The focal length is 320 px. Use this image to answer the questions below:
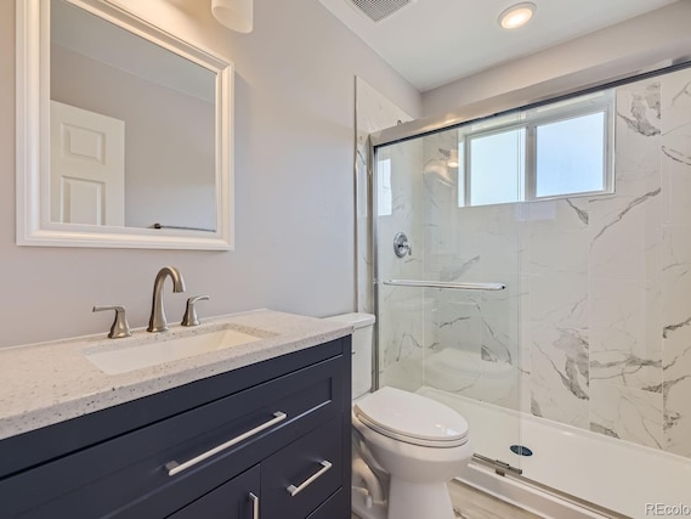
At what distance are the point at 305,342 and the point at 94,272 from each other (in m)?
0.65

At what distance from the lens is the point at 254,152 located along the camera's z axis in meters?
1.35

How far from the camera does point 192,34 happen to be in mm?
1141

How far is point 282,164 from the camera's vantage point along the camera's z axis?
1465 millimetres

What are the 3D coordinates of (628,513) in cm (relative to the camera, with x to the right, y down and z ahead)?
(119, 107, 141)

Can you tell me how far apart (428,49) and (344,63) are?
616 mm

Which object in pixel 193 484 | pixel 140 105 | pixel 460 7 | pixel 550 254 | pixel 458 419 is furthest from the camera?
pixel 550 254

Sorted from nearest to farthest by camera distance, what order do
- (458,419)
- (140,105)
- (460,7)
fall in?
(140,105) < (458,419) < (460,7)

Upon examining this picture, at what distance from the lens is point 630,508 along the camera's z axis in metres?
1.45

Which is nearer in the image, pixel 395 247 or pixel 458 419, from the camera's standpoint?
pixel 458 419

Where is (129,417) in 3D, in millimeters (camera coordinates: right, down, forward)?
(-385, 281, 559)

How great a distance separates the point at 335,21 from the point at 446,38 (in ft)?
2.24

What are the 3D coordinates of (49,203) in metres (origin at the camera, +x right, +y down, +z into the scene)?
(-0.80, -0.15, 0.84)

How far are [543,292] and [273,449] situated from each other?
200cm

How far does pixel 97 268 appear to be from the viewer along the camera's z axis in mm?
922

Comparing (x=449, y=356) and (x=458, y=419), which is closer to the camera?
(x=458, y=419)

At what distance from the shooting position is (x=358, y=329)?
5.41 ft

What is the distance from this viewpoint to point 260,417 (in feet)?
2.54

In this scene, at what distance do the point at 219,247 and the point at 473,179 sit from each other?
1.80m

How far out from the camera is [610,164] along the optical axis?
197 centimetres

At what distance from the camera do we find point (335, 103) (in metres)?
1.77

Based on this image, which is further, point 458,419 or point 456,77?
point 456,77

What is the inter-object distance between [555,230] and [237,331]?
2033mm
